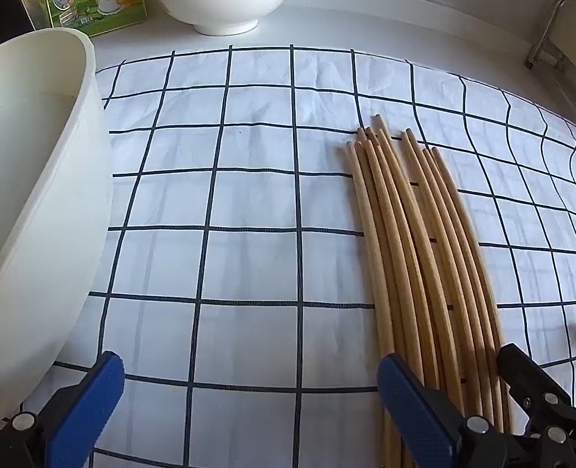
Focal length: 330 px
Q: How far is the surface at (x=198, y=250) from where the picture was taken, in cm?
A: 15.7 cm.
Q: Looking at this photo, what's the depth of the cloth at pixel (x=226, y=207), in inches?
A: 6.7 in.
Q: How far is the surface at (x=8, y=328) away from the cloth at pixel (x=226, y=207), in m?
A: 0.122 m.
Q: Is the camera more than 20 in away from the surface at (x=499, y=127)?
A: No.
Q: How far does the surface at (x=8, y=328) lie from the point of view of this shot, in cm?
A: 7.0 cm.
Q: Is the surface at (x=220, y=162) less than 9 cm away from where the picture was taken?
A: No.
